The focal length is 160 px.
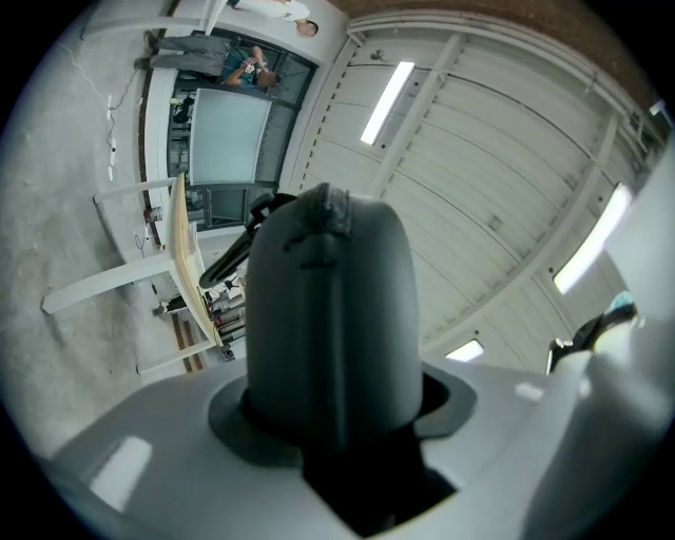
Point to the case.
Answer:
(327, 315)

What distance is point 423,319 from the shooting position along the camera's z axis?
70.71 inches
